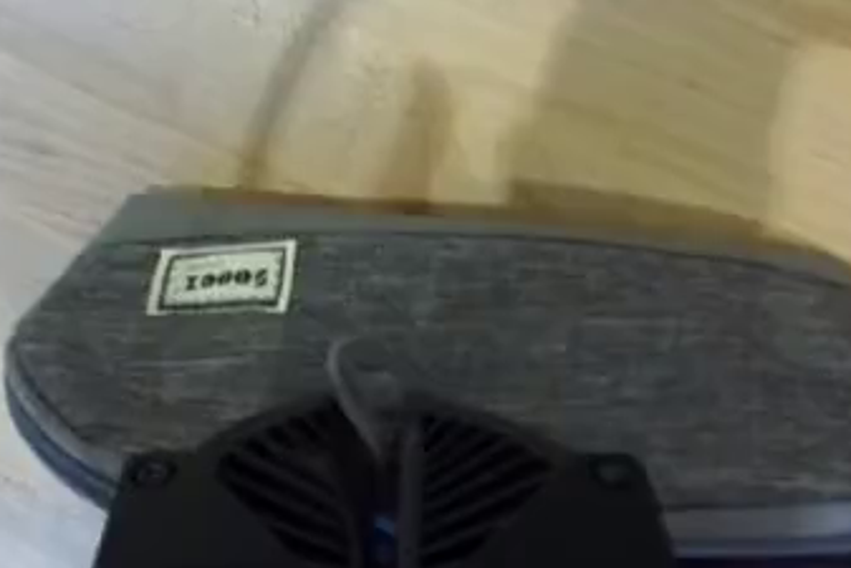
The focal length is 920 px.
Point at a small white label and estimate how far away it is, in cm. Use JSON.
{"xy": [220, 278], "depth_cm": 22.8}
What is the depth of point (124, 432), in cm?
20.5
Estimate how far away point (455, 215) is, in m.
0.241
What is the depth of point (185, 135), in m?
0.265
